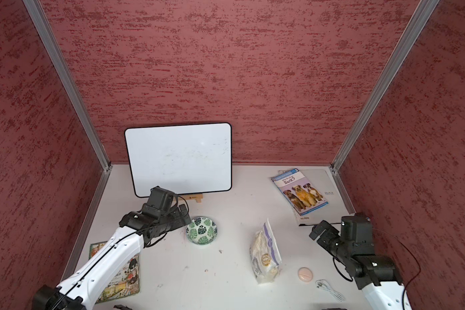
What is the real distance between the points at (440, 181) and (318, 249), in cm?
41.2
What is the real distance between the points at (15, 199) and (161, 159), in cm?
48.2
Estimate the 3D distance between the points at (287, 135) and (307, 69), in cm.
30.6
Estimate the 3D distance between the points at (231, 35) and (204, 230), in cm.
71.2
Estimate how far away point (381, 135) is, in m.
0.95
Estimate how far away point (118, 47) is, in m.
0.84
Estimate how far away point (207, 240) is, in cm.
94.5
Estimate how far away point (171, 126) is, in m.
0.92
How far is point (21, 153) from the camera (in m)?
0.71
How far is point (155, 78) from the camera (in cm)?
92.4
